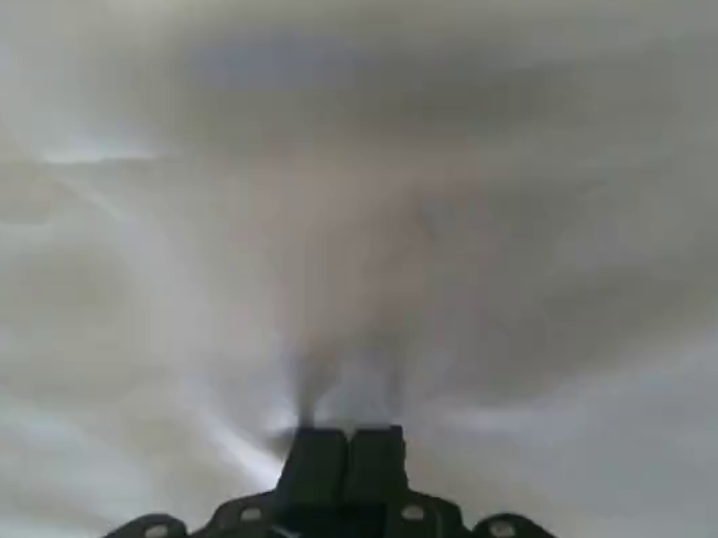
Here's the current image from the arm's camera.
Operator: closer to camera: the spot at pixel 705,439 or the cloth at 516,232?
Robot: the cloth at 516,232
Operator: closer to camera: the spot at pixel 559,213 or the spot at pixel 90,277?
Robot: the spot at pixel 559,213
Operator: what is distance of the spot at pixel 439,303 to the camera
Roughly is fine.
Robot: 13 centimetres
Operator: How long would a straight line from the spot at pixel 90,277 to the cloth at 516,232 be? Roughly is fine.
Robot: 10 centimetres
Operator: Roughly how far is the spot at pixel 705,439 from the spot at pixel 439,303 in the actual scene? Roughly is fine.
Robot: 9 centimetres
Operator: Need depth of the spot at pixel 25,234 from the camera. Roughly is fine.
Robot: 13 centimetres
Operator: What depth would a depth sensor at the camera report for the spot at pixel 407,212? Roughly is fine.
Robot: 12 centimetres
